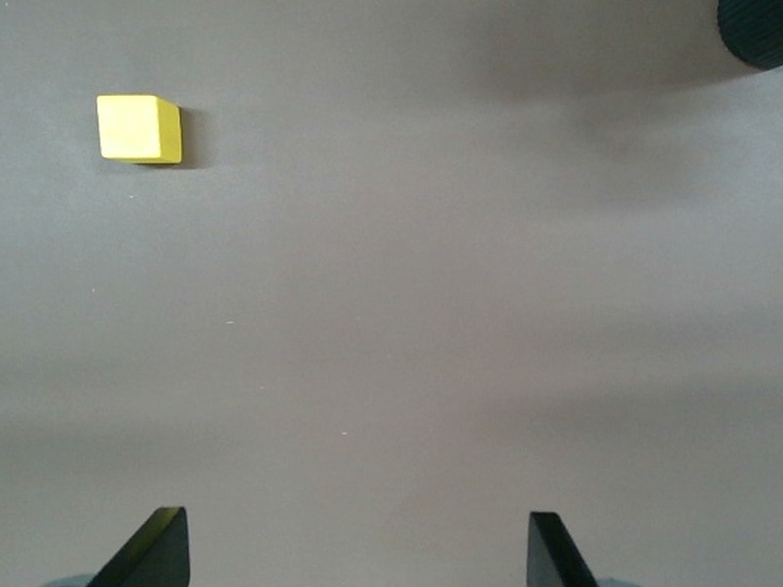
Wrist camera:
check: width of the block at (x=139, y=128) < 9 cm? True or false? True
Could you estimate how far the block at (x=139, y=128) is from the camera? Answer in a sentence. The estimated depth of the block at (x=139, y=128) from the camera is 466 mm.
